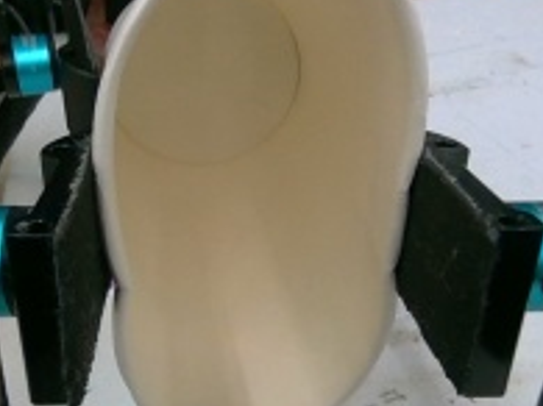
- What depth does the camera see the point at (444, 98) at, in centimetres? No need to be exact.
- about 43 centimetres
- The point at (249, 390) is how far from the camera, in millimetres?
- about 115 millimetres
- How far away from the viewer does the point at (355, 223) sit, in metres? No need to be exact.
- about 0.12 metres
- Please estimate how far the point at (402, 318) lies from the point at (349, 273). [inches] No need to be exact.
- about 6 inches
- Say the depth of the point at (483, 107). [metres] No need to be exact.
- about 0.41 metres
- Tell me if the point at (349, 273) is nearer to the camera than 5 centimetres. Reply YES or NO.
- NO
